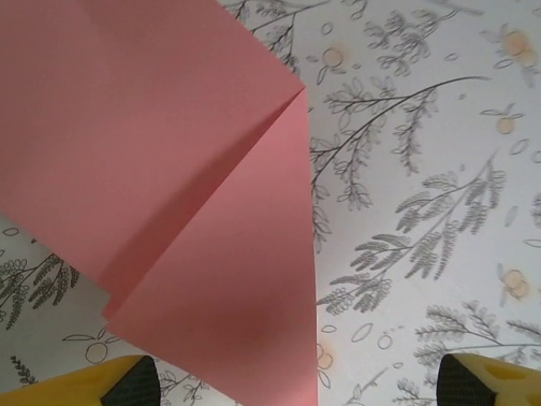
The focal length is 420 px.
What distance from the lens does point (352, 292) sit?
18.0 centimetres

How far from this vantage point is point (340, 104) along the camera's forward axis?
18.9cm

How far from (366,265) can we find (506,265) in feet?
0.225

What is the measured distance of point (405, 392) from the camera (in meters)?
0.177

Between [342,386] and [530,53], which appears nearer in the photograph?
[342,386]

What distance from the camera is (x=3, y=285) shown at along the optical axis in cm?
16.5

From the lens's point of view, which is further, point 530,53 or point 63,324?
point 530,53

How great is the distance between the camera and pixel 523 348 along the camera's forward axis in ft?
0.608

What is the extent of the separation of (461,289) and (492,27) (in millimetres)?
129

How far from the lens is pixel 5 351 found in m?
0.162

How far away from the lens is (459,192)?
0.625 feet

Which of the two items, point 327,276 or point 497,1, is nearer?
point 327,276

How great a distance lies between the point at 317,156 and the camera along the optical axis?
0.185m

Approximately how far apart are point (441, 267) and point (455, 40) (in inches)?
4.31

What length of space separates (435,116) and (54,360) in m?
0.194

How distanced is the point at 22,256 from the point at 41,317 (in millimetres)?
25

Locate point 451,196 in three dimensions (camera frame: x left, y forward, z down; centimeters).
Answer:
(-8.4, 19.0, -0.3)

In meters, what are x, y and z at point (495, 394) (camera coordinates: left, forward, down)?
(-0.038, 0.066, 0.032)

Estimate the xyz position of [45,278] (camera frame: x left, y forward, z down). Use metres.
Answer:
(0.089, 0.167, 0.030)

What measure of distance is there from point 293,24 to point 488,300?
155 mm

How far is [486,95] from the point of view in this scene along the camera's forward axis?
7.79 inches
